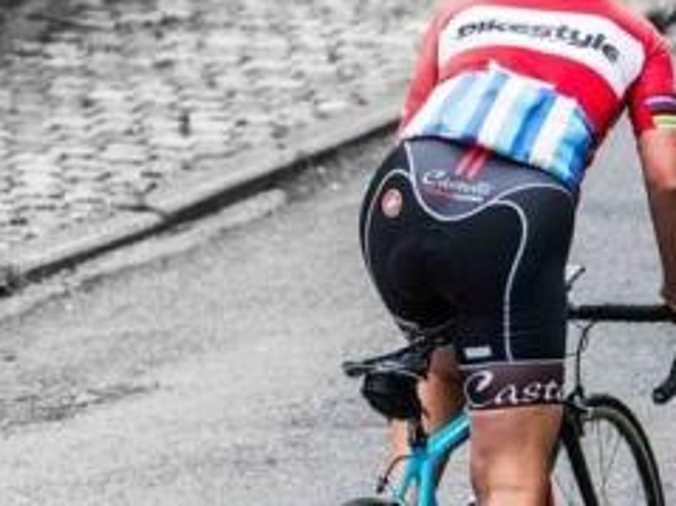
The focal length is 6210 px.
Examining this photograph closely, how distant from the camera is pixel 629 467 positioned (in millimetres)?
13541

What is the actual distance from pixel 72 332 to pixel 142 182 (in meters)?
3.30

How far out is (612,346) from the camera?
19.5 meters

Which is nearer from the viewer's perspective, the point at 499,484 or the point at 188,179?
the point at 499,484

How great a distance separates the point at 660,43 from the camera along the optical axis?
12.5 meters

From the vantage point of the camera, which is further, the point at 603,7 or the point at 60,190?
the point at 60,190

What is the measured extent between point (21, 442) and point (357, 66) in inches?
376

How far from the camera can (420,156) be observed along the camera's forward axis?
1207 cm

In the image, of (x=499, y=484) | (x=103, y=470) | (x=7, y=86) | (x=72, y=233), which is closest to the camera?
(x=499, y=484)

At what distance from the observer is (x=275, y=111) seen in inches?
1032

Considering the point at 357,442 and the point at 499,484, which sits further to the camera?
the point at 357,442

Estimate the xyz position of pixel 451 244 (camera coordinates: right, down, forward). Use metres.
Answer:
(0.22, -0.02, 11.94)

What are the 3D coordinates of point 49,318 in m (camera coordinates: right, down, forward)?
(-0.99, 0.22, 21.29)

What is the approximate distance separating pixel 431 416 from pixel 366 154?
1271 cm

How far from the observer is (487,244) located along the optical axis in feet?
39.2

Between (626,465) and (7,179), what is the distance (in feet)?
35.9

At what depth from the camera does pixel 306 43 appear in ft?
94.2

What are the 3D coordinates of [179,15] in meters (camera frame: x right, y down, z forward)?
(-0.76, -1.15, 29.94)

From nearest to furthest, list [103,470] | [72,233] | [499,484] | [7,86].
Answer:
[499,484] → [103,470] → [72,233] → [7,86]

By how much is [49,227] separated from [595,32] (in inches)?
428

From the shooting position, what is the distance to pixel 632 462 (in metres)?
13.5

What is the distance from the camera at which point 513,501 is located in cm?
1208

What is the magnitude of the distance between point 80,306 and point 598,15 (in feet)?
30.7
